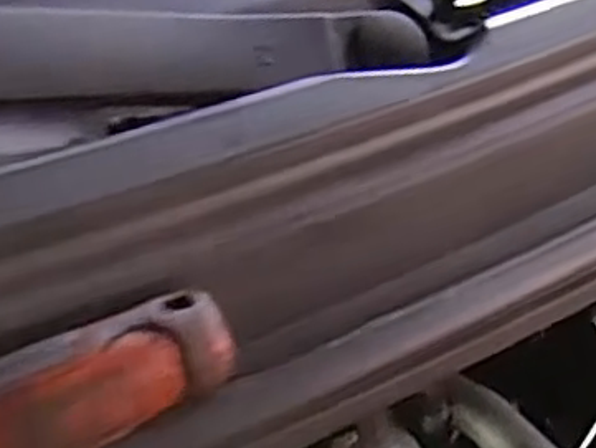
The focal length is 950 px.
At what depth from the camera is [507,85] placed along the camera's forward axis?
0.333 meters

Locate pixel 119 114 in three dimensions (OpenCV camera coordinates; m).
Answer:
(-0.062, -0.039, 0.349)

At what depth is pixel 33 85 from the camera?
32.7cm

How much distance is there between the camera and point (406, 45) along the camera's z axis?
36.6 centimetres

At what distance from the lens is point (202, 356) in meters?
0.262

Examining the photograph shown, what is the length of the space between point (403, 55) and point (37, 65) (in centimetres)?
13.3

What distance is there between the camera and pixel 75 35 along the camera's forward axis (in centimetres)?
33.0

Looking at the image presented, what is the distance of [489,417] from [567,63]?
31.0 centimetres

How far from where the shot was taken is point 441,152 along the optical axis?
1.068 ft

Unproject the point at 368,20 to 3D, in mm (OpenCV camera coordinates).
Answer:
(27, -79, 364)

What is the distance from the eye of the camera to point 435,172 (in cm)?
32.5

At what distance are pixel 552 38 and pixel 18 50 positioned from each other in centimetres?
18.4

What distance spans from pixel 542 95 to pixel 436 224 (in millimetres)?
64

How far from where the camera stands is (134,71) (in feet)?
1.123

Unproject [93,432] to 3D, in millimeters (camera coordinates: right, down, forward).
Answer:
(-52, 53, 258)

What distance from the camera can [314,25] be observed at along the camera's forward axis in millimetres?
357

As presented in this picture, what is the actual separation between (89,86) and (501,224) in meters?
0.152
